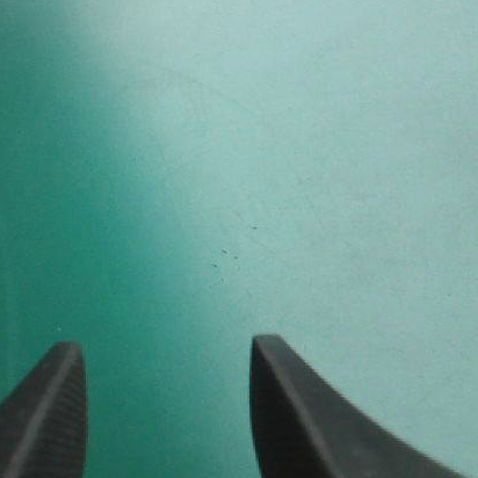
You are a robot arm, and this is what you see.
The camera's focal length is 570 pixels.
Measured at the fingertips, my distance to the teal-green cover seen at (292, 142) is 36.8 cm.
